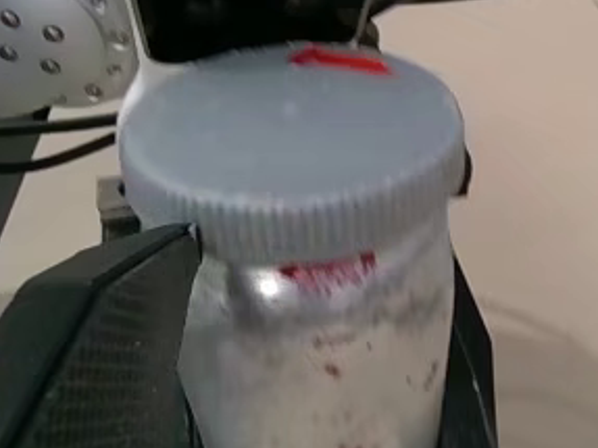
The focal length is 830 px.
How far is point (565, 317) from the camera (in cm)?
37.2
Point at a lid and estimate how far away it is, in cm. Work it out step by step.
Pixel: (305, 153)
Endpoints: (122, 162), (463, 144)
Apparent size = sqrt((463 - 122)^2 + (162 - 144)^2) = 341 px
Physical size: about 4.6 cm
Depth = focal length * physical size / apparent size = 830 * 4.6 / 341 = 11.2 cm
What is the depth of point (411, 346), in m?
0.121
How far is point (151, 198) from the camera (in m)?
0.108
